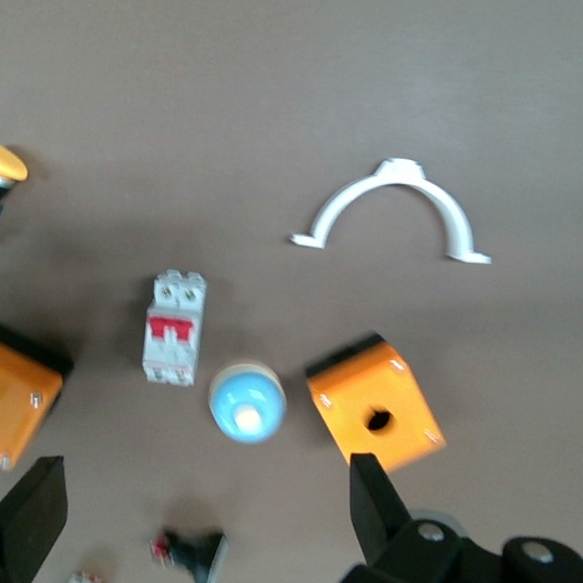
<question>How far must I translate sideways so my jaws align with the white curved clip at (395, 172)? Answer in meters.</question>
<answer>Close to 0.132 m to the right.</answer>
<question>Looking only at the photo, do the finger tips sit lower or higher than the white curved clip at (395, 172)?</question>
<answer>In the photo, the finger tips appear lower than the white curved clip at (395, 172).</answer>
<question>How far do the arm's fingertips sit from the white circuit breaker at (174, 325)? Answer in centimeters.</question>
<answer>The fingertips are 18.3 cm from the white circuit breaker at (174, 325).</answer>
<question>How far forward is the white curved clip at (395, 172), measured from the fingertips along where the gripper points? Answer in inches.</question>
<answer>The white curved clip at (395, 172) is 8.6 in ahead.</answer>
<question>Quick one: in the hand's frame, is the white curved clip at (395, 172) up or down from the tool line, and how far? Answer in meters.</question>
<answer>For the arm to point straight at the white curved clip at (395, 172), its up/down shift in the tool frame is 0.123 m up.</answer>
